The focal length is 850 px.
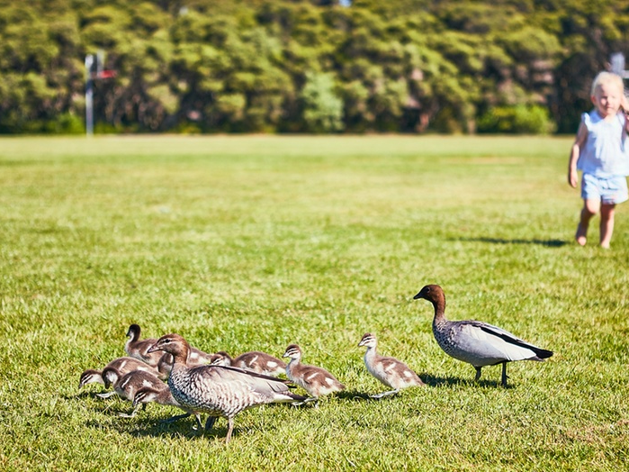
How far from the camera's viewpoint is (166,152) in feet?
154

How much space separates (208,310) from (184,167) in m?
26.5

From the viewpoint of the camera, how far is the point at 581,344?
276 inches

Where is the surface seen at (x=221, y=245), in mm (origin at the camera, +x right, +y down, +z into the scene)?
(-1401, 143, 12925)

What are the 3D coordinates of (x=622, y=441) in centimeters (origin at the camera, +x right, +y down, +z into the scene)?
(179, 120, 490)

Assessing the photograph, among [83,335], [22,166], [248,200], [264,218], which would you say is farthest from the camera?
[22,166]

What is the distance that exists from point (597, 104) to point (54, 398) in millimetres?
9089

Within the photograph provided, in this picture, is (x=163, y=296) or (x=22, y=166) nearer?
(x=163, y=296)

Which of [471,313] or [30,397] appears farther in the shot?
[471,313]

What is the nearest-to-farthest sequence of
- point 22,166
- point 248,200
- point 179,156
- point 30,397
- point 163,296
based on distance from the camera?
point 30,397 < point 163,296 < point 248,200 < point 22,166 < point 179,156

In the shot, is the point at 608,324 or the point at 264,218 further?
the point at 264,218

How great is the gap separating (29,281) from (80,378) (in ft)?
14.4

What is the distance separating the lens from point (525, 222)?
15.7m

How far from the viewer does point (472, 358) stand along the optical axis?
5.67m

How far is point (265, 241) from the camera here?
1330 cm

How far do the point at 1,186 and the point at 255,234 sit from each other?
12227mm

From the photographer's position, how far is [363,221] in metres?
16.2

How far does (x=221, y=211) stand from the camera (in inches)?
711

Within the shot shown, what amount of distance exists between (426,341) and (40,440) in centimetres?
336

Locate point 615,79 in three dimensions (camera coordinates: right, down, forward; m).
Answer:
(4.21, -2.19, 11.76)

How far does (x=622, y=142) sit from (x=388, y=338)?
6364 millimetres

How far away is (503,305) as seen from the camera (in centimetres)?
846

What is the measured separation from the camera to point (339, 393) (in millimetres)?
5869
